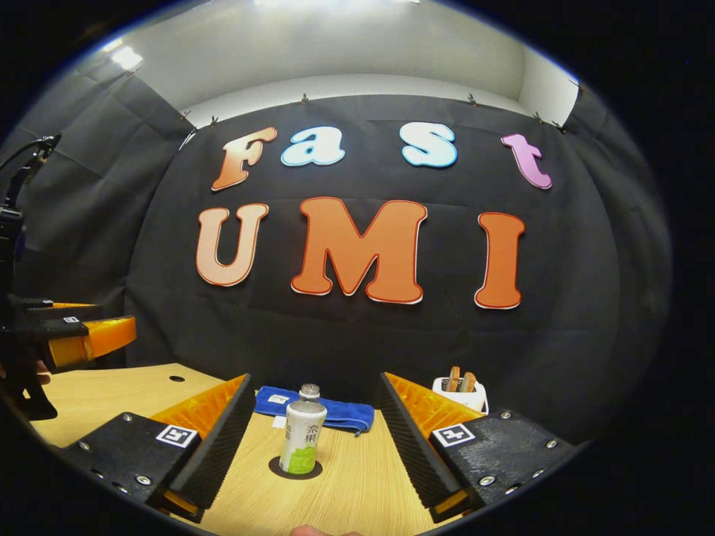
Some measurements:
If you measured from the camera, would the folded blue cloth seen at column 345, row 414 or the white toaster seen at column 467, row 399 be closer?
The nearer one is the white toaster.
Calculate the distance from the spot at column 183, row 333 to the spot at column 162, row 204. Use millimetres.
They're about 649 millimetres apart.
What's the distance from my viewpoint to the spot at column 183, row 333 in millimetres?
About 624 millimetres.
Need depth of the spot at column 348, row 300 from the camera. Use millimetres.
The camera is 590 millimetres from the spot at column 348, row 300.
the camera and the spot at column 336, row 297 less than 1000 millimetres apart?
Yes.
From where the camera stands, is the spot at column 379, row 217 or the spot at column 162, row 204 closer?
The spot at column 379, row 217 is nearer.
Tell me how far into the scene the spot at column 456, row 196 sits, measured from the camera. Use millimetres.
Estimated at 628 millimetres.
